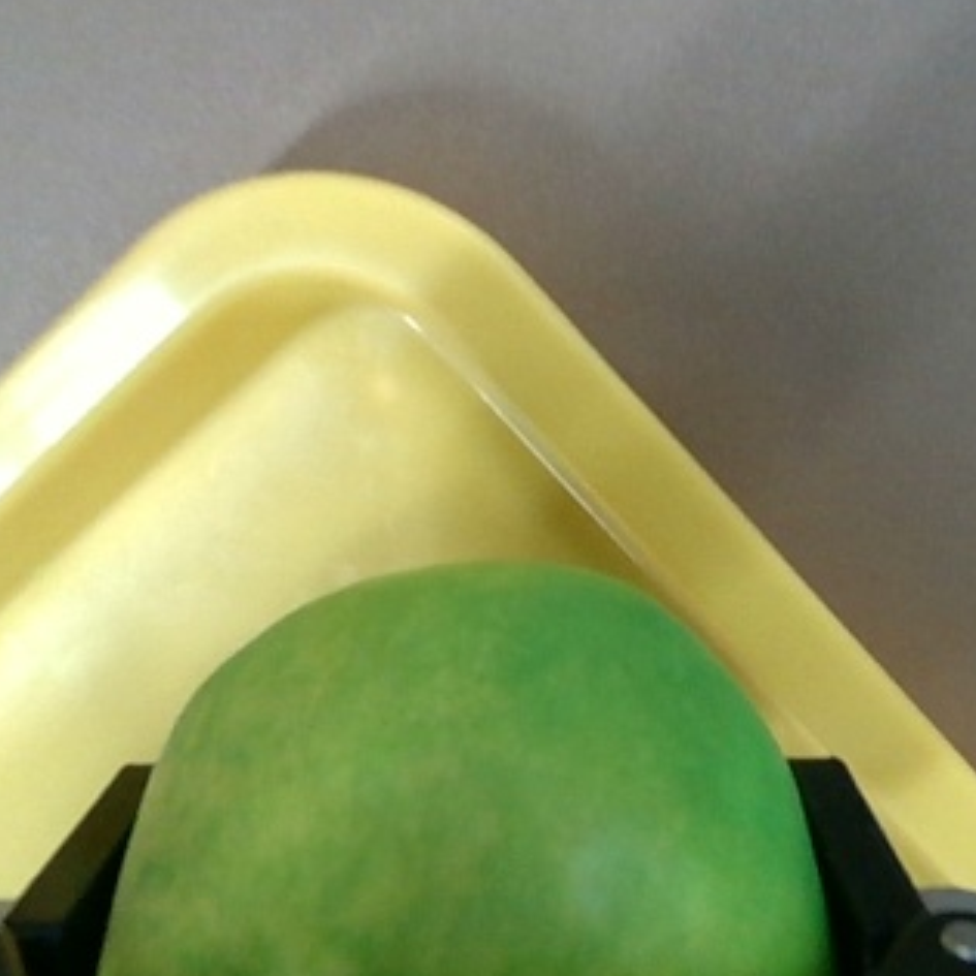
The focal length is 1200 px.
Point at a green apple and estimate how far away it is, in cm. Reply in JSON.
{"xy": [472, 841], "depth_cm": 11.2}
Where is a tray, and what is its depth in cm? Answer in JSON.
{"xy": [314, 391], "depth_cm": 19.0}
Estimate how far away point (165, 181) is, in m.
0.191
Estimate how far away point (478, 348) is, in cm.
15.9
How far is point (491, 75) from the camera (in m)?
0.182
